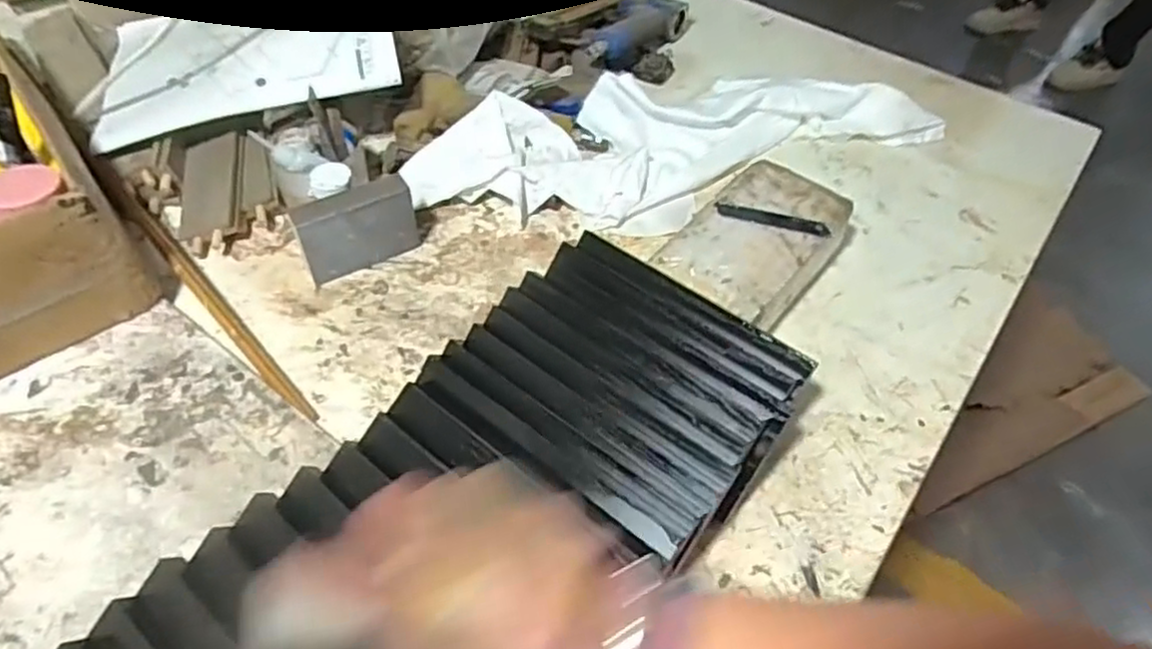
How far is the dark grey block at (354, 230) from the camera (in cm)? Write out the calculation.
Edge pixels: (302, 248), (413, 207)
Real size ≈ 10.3 cm
Size in pixels = √((413 − 302)² + (248 − 207)²) = 118 px
Focal length ≈ 720 px
Depth = focal length × real size ÷ size in pixels = 720 × 10.3 ÷ 118 = 62.8 cm
